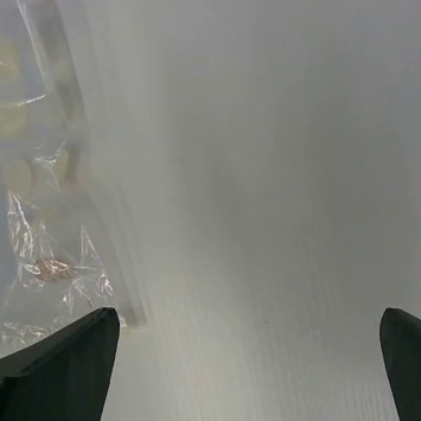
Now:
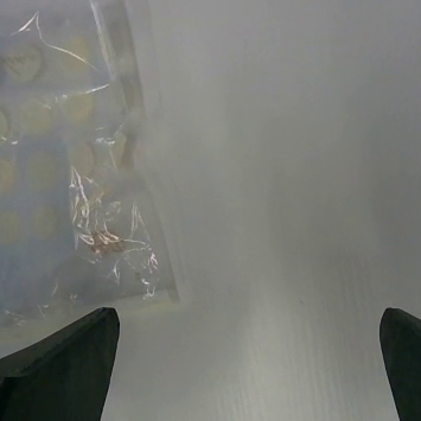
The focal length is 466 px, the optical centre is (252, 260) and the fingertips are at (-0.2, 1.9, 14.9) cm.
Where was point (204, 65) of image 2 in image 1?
[151, 73]
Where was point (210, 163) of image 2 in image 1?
[163, 180]
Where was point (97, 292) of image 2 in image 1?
[48, 322]
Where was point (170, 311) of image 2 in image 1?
[128, 337]
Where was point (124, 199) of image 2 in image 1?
[70, 223]
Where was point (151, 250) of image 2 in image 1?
[104, 276]
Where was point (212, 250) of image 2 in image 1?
[171, 274]
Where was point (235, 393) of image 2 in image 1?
[203, 417]
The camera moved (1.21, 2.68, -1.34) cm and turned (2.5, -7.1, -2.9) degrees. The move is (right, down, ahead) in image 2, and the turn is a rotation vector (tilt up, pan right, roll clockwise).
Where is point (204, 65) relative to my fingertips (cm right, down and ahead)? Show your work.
Match in image 1: (151, 73)
Lens distortion: small
Without the rotation = (151, 73) rotated by (-2.5, 7.1, 2.9) degrees = (220, 96)
Shift in y = 96 − 65 = 31 px
Pixels from centre = 96 − 260 = -164 px
Depth = (focal length × move down − pixels from centre × move ahead) ÷ shift = (466 × 2.68 − (-164) × (-1.34)) ÷ 31 = (1248.88 − 219.76) ÷ 31 = 1029.12 ÷ 31 = 33.2 cm
Right of the camera = (x − centre x) × depth ÷ focal length = (204 − 252) × 33.2 ÷ 466 = -3.4 cm
Down from the camera = (y − centre y) × depth ÷ focal length = (65 − 260) × 33.2 ÷ 466 = -13.9 cm
From the fingertips = (right, down, depth) − fingertips = (-3.4, -13.9, 33.2) − (-0.2, 1.9, 14.9) = (-3.2, -15.8, 18.3) cm
Is that point where the fingertips would close? no
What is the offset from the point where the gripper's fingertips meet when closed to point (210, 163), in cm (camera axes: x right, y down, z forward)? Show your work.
Match in image 1: (163, 180)
Lens distortion: small
Without the rotation = (163, 180) rotated by (-2.5, 7.1, 2.9) degrees = (226, 199)
Shift in y = 199 − 163 = 36 px
Pixels from centre = 199 − 260 = -61 px
Depth = (focal length × move down − pixels from centre × move ahead) ÷ shift = (466 × 2.68 − (-61) × (-1.34)) ÷ 36 = (1248.88 − 81.74) ÷ 36 = 1167.14 ÷ 36 = 32.4 cm
Right of the camera = (x − centre x) × depth ÷ focal length = (210 − 252) × 32.4 ÷ 466 = -2.9 cm
Down from the camera = (y − centre y) × depth ÷ focal length = (163 − 260) × 32.4 ÷ 466 = -6.7 cm
From the fingertips = (right, down, depth) − fingertips = (-2.9, -6.7, 32.4) − (-0.2, 1.9, 14.9) = (-2.7, -8.6, 17.5) cm
Is that point where the fingertips would close? no
